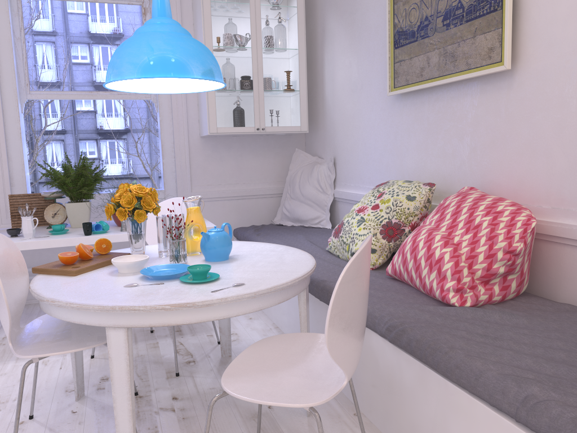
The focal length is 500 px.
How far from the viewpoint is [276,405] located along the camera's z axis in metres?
1.27

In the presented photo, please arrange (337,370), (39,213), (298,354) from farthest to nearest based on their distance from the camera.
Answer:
1. (39,213)
2. (298,354)
3. (337,370)

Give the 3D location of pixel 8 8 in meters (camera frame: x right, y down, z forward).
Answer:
(-2.05, -1.52, 3.65)

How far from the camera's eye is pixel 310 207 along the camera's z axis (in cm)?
402

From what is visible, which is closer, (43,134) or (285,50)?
(285,50)

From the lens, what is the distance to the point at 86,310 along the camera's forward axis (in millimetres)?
1577

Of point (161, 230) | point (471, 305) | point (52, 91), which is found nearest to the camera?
point (471, 305)

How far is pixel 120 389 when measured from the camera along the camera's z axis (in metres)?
1.62

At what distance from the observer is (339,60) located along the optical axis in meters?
3.72

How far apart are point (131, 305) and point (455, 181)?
1.74 m

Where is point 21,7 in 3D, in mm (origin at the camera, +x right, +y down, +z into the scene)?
(-2015, -1573, 3765)

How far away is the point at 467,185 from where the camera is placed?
247cm

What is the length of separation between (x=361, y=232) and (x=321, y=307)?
0.45m

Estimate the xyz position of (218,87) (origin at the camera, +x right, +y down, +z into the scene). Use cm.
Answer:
(-35, -65, 252)

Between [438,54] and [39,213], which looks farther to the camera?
[39,213]

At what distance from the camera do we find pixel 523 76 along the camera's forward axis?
2.09 metres

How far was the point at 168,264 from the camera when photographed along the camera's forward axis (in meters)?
2.02

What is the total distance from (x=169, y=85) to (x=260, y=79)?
1375mm

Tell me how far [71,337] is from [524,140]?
77.8 inches

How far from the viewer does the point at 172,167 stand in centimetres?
416

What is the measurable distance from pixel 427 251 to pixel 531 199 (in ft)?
1.70

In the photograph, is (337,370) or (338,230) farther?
(338,230)

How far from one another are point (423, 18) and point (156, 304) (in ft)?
6.59
